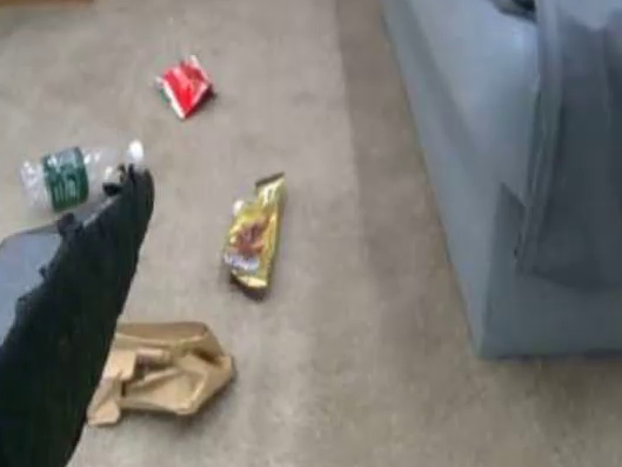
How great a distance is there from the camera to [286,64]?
1.273 m

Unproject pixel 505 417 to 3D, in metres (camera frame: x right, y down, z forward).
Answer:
(0.208, 0.146, 0.607)

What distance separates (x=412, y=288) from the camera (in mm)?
752

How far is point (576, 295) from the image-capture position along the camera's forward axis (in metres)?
0.605

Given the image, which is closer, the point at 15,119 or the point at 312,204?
the point at 312,204

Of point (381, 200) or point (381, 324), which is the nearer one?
point (381, 324)

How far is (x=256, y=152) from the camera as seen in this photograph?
1.013 metres

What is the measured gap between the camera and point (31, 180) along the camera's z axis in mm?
905

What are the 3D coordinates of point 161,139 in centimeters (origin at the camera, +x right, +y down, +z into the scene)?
(-27.0, -13.1, 106.0)

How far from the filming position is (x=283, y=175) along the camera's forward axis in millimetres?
896

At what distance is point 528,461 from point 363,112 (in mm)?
643

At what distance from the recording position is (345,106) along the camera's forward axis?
1.125 m

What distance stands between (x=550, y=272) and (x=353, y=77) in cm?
77.4

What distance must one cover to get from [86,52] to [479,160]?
1086 mm

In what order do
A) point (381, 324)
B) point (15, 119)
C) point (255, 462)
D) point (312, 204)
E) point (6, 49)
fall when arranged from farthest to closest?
point (6, 49) → point (15, 119) → point (312, 204) → point (381, 324) → point (255, 462)

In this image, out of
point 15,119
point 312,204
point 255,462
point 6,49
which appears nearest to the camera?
point 255,462

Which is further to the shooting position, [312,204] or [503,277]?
[312,204]

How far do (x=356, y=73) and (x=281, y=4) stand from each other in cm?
44.1

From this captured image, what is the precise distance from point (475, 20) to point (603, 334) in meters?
0.310

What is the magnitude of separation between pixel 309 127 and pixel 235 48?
376mm

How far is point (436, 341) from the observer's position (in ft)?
2.248

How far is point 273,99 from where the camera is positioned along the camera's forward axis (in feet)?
3.782

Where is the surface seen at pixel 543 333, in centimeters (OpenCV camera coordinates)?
(26.5, 8.4, 63.8)
